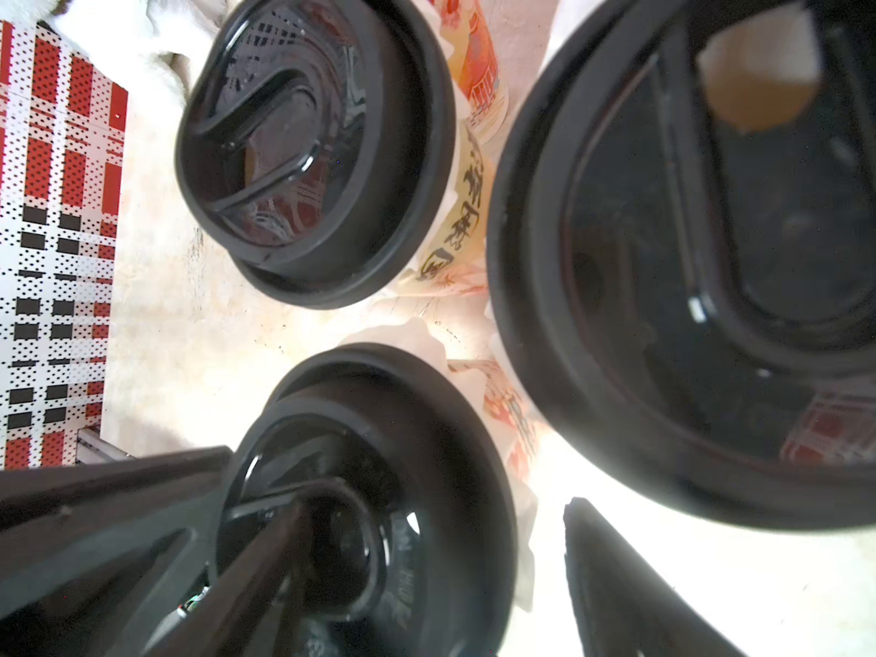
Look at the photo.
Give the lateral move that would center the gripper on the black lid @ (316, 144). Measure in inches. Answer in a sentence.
The horizontal offset in the image from the tool tip to the black lid @ (316, 144) is 1.2 inches to the left.
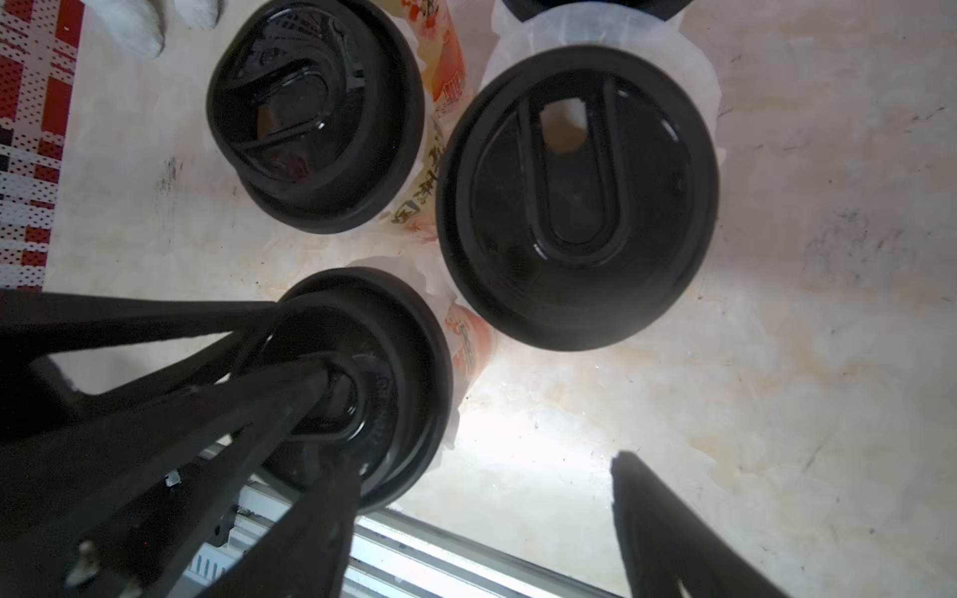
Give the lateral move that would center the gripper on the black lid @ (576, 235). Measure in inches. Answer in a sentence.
The horizontal offset in the image from the tool tip to the black lid @ (576, 235) is 1.1 inches to the right.
